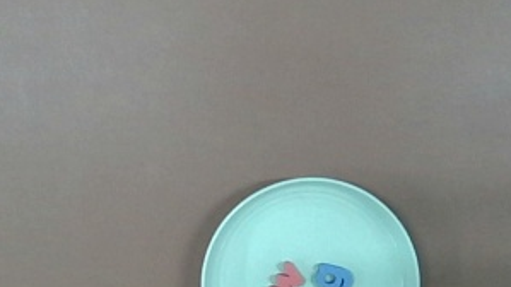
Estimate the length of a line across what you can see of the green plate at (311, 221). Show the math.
True span ~ 19.8 cm
Opposite edges: (202, 285), (419, 285)
Apparent span = 419 - 202 = 217 px
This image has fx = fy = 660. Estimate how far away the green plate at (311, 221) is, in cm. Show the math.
Distance from the camera = focal length * true span / apparent span = 660 * 19.8 / 217 = 60.2 cm
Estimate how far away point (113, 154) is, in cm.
61.6
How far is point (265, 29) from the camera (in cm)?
61.0
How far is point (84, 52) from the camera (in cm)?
60.9
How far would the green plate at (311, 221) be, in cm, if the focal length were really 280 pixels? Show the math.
Distance from the camera = focal length * true span / apparent span = 280 * 19.8 / 217 = 25.5 cm
